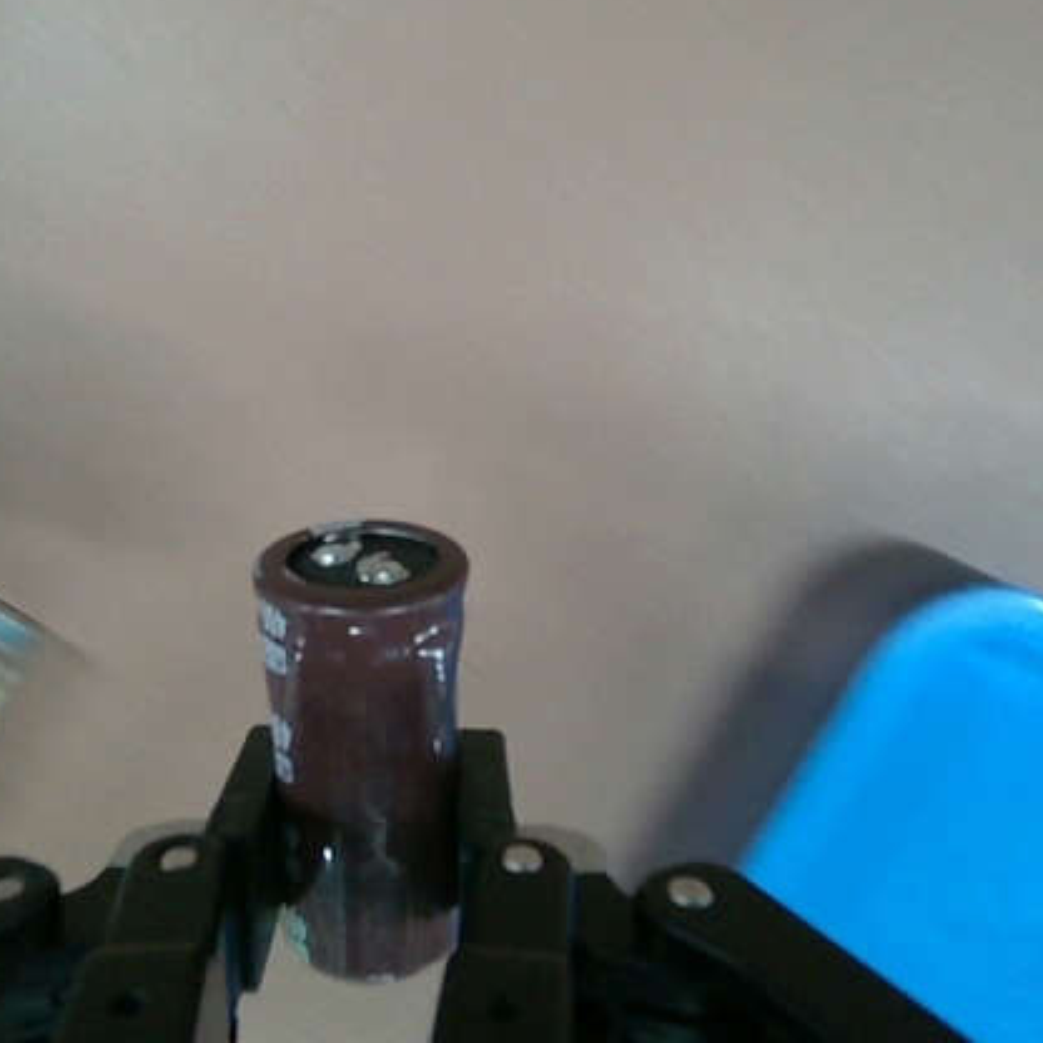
Would you mind estimating how wide the electrolytic capacitor is? Tell me briefly.
Maybe 3 cm.
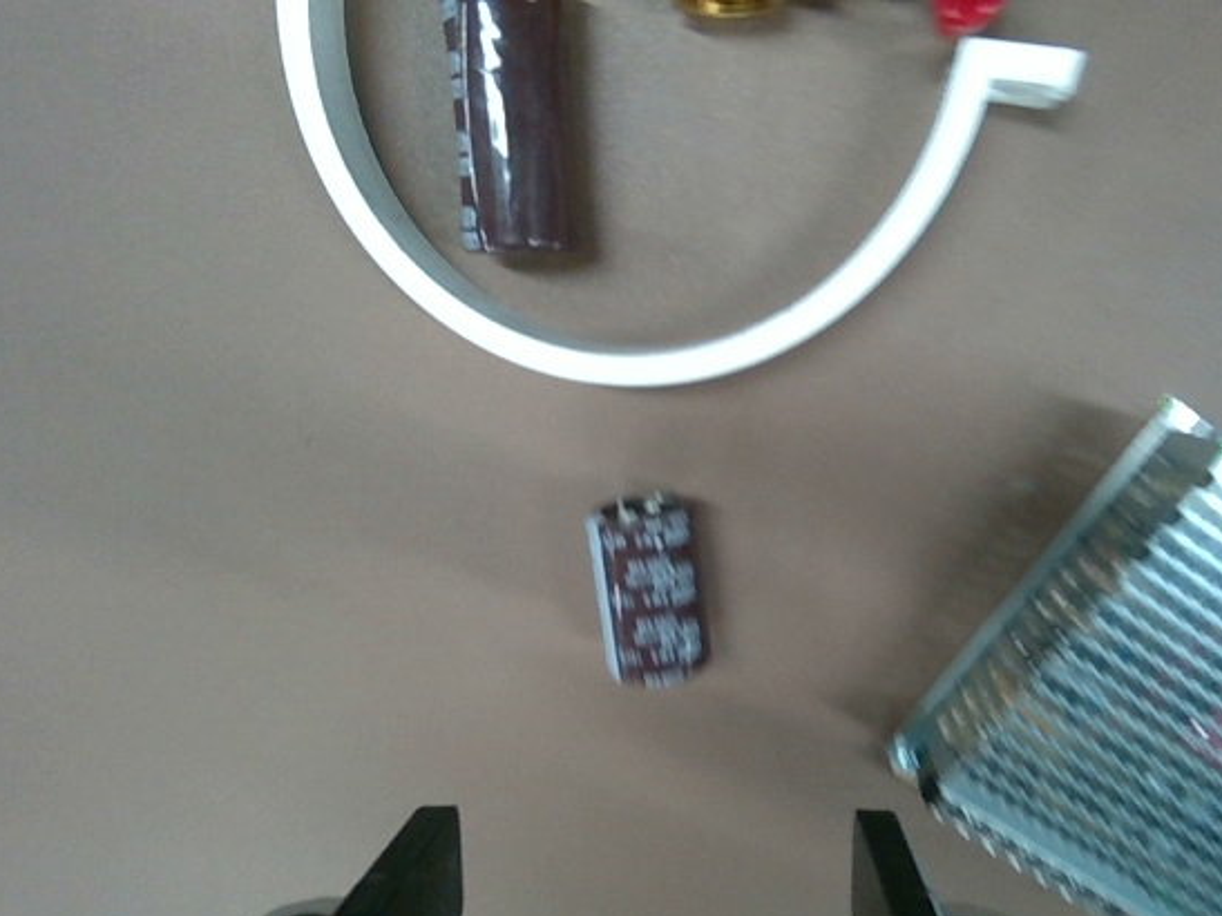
Would you mind estimating how wide the small dark electrolytic capacitor near [651, 588] is? Tell me briefly.
Maybe 3 cm.
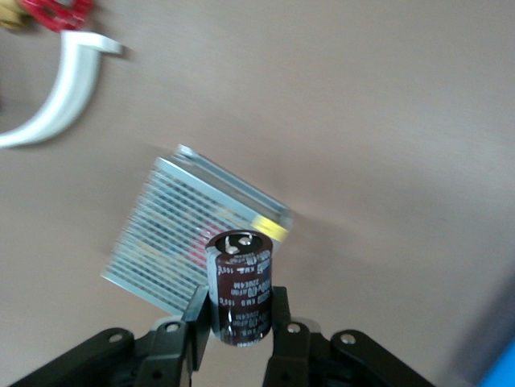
Would you mind estimating how wide the capacitor is? Tell me briefly.
Maybe 3 cm.
